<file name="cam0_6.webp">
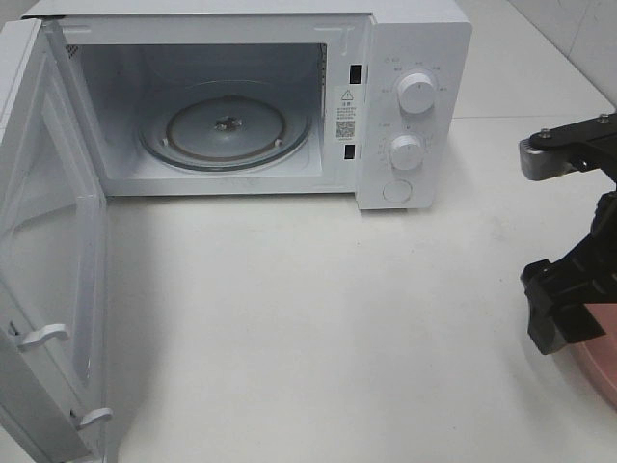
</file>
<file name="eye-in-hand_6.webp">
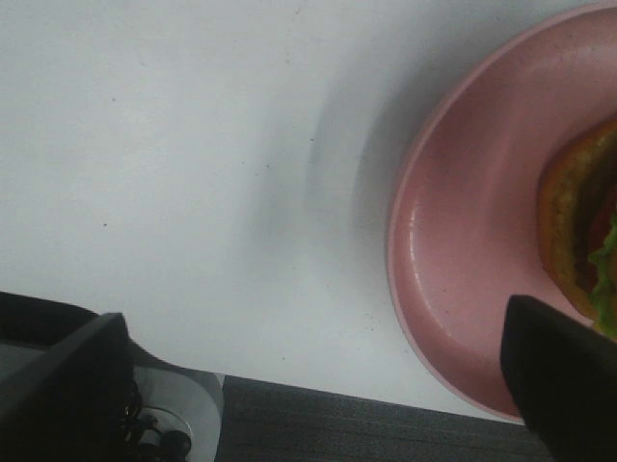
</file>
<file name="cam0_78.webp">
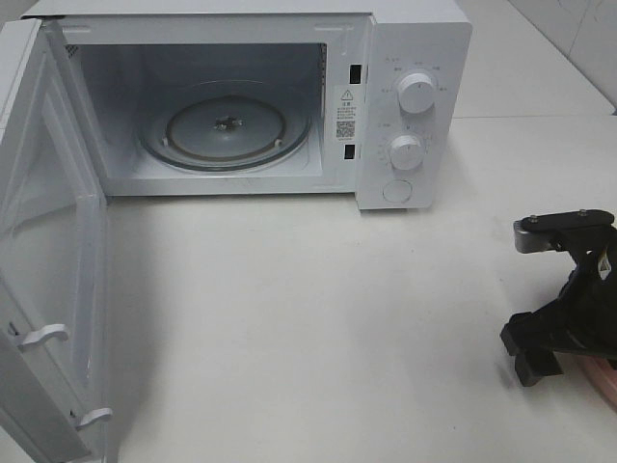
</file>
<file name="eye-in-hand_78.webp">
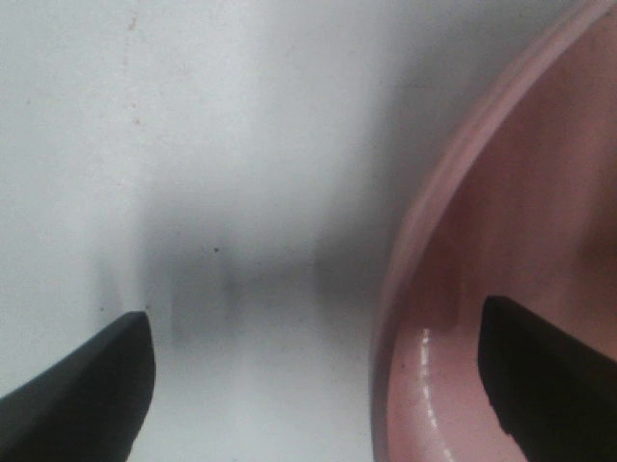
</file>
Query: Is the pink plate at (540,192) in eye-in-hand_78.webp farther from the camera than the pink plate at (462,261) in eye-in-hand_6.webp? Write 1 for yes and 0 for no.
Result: 0
